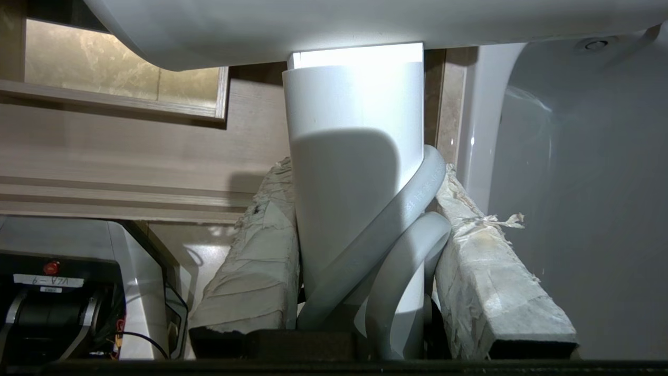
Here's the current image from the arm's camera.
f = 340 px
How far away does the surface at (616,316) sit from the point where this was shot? I'd say 92.8 centimetres.
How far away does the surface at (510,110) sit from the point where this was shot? I'd say 104.4 centimetres.
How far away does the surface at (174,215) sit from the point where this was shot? I'd say 63.0 centimetres.
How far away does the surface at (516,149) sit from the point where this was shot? I'd say 108.1 centimetres.
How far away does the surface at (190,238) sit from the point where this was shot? I'd say 103.8 centimetres.
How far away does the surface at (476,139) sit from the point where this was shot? I'd say 63.6 centimetres.
